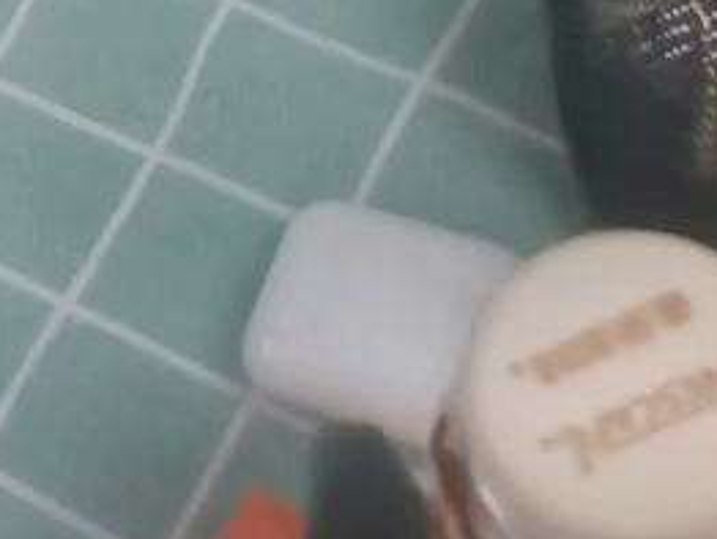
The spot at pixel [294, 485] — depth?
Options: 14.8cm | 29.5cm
29.5cm
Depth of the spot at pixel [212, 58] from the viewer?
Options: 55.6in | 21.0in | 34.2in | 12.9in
12.9in
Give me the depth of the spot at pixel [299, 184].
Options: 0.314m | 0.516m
0.314m
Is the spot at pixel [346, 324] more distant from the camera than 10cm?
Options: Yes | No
Yes
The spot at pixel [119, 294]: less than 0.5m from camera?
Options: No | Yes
Yes
